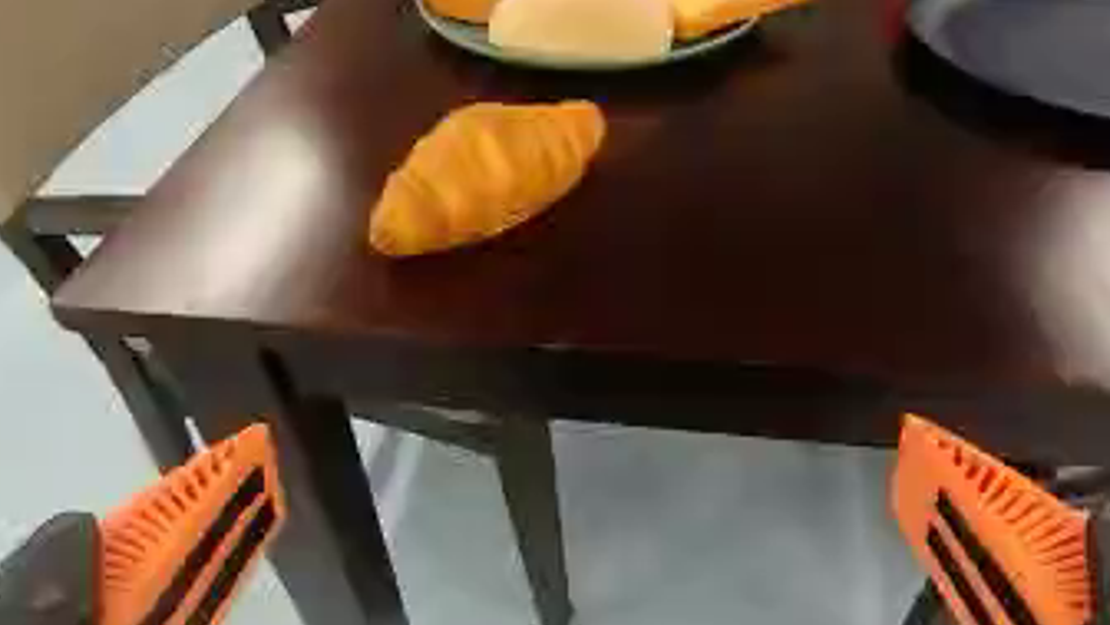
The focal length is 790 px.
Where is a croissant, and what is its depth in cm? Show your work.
Pixel: (483, 176)
Edge pixels: (470, 104), (499, 236)
Size in the image = √((499 - 470)² + (236 - 104)²) = 135 px
Physical size ≈ 6.5 cm
Distance = focal length · physical size / size in the image = 790 · 6.5 / 135 = 38.0 cm
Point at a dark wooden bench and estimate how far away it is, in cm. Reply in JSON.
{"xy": [887, 239], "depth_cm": 37.8}
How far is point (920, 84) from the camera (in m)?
0.494
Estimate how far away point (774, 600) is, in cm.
96.0
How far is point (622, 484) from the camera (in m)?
1.090
